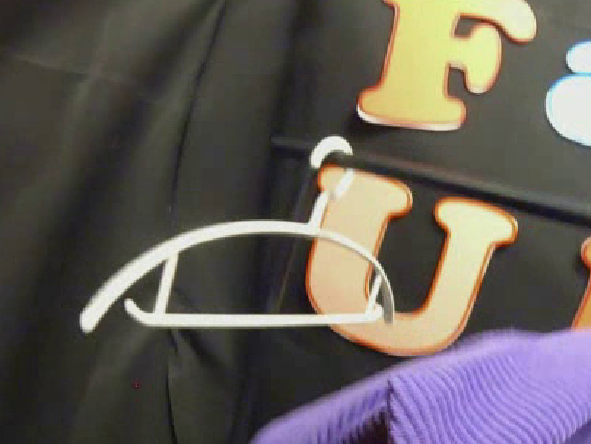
> What is the depth value of point (460, 314)?
approximately 661mm
> Need depth of point (556, 184) from the camera.
approximately 622mm
> Is distance camera to point (296, 297) smaller than 1600mm?
yes
> From where this photo was taken, how far away is point (323, 178)?
approximately 421mm
> Checking: how far is point (329, 8) from my camera right now?
approximately 749mm
> Checking: how far is point (454, 329) from my camera right now?
approximately 664mm
> How far back from the lens is point (562, 31)?
approximately 628mm
